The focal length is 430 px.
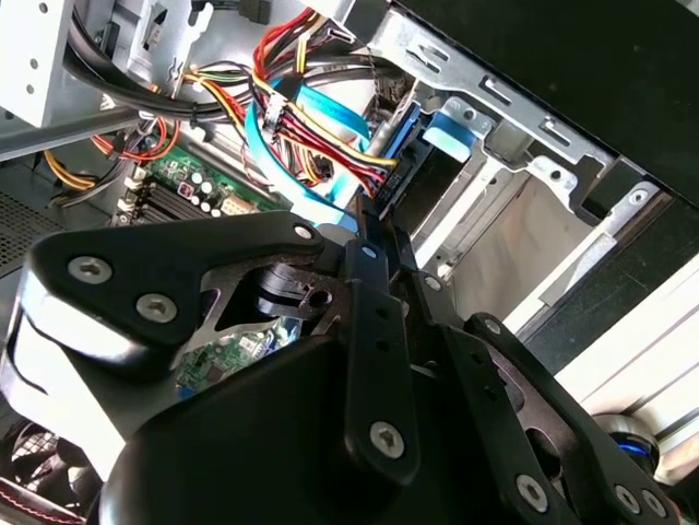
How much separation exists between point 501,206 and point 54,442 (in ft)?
1.25

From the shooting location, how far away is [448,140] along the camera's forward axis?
141 mm

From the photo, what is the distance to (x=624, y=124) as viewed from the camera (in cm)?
12.1

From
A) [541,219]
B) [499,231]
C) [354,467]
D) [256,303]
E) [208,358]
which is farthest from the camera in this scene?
[208,358]

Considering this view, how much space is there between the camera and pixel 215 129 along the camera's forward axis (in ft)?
1.04

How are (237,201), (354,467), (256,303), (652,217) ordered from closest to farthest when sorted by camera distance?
1. (354,467)
2. (256,303)
3. (652,217)
4. (237,201)

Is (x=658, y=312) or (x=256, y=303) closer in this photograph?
(x=256, y=303)

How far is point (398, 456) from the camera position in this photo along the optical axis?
0.209 ft

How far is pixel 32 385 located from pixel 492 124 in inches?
5.54

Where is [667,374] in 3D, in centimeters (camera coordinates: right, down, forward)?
(26.1, 9.3, 34.9)

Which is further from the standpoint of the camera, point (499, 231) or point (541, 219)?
point (499, 231)

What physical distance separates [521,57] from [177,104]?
0.21 meters

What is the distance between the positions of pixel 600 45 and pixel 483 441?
106 mm

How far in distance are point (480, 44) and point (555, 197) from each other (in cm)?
11.9

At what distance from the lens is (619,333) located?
0.34 meters

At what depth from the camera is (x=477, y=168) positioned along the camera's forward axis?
0.508 feet

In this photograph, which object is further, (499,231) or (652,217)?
(499,231)

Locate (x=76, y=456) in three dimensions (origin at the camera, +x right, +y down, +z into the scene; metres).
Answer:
(-0.207, 0.150, 0.326)

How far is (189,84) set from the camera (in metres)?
0.26

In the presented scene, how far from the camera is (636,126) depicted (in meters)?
0.12

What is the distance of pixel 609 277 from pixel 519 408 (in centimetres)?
6.4

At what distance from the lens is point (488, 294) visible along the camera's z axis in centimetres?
24.5

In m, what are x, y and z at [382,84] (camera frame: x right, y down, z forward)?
(0.020, -0.099, 0.243)
